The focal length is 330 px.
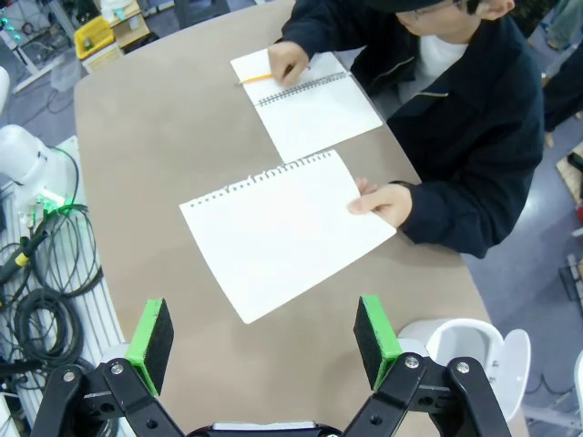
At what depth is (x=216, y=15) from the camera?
1.84m

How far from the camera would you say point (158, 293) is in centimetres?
51.6

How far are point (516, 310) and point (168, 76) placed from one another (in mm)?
1744

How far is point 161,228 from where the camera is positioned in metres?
0.55

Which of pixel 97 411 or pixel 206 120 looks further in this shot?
pixel 206 120

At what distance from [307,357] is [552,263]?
1688 mm

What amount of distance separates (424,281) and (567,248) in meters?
1.65

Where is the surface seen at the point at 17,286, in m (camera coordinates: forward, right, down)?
(0.632, -0.711, 0.155)

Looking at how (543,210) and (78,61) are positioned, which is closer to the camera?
(543,210)

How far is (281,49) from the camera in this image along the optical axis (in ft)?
1.86

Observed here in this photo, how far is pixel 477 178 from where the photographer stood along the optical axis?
49.6cm

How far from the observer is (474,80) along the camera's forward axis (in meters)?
0.44

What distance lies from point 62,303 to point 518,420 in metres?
1.01

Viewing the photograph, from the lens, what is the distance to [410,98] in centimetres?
62.1

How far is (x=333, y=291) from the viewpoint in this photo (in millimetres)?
519

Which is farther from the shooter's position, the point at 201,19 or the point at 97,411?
the point at 201,19

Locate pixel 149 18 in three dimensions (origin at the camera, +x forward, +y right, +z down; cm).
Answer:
(189.8, -103.2, -150.3)
